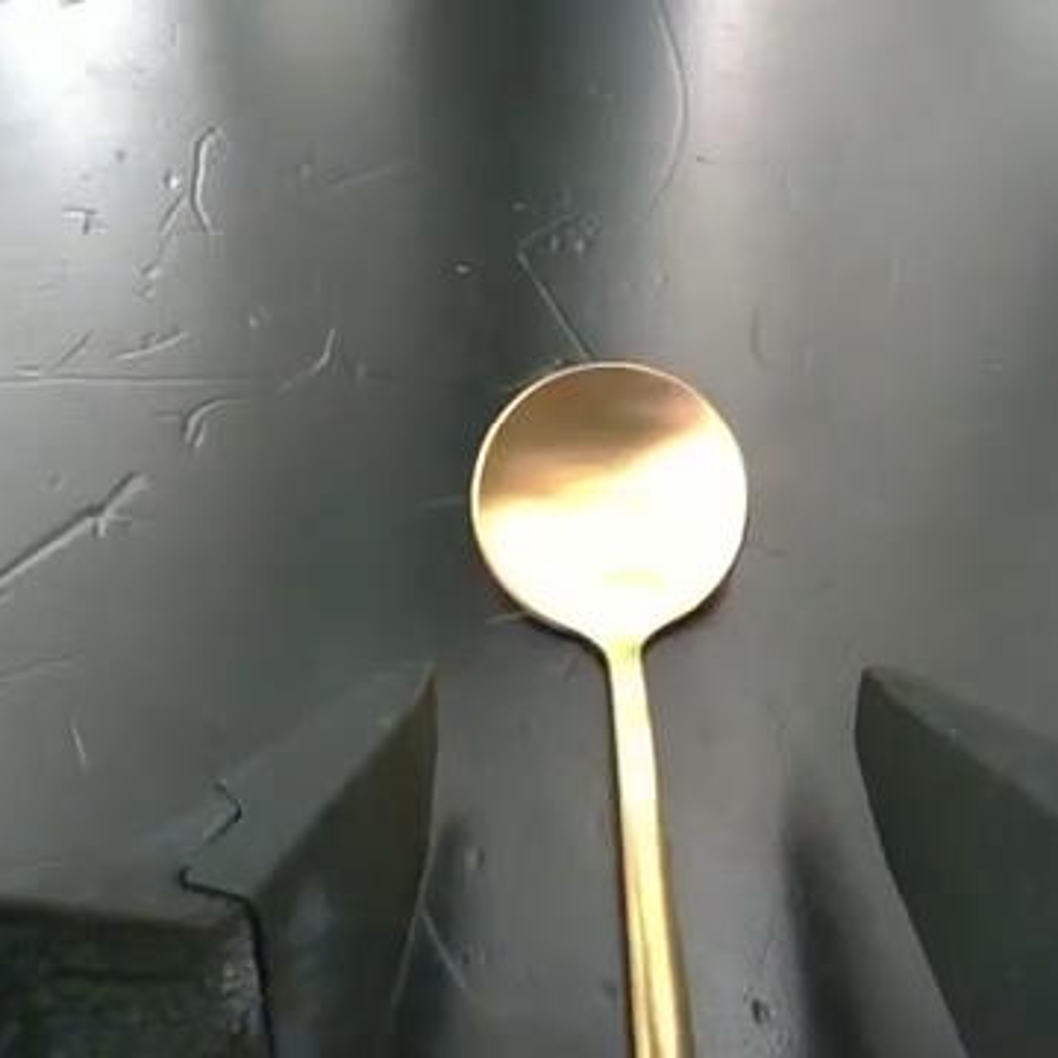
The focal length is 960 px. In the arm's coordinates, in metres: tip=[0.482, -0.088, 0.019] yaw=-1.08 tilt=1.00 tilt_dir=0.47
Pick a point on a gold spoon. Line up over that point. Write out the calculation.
Gold spoon: at (615, 559)
Going straight down, the gripper lands at: (640, 756)
Offset right in the picture ≈ -0.003 m
Offset up in the picture ≈ 0.028 m
Picture right, in the arm's axes = (cos(yaw), sin(yaw)) = (cos(-1.08), sin(-1.08)) = (0.471, -0.882)
Picture up, in the arm's axes = (-sin(yaw), cos(yaw)) = (0.882, 0.471)
Move = offset right · picture right + offset up · picture up = -0.003 · (0.471, -0.882) + 0.028 · (0.882, 0.471) = (0.023, 0.016) m
Goal = tip + move = (0.482, -0.088) + (0.023, 0.016) = (0.505, -0.072) m
Length of the move = √(0.023² + 0.016²) = 0.028 m
Lined up before moving (within 0.02 m)? 0.028 ≥ 0.02, so no
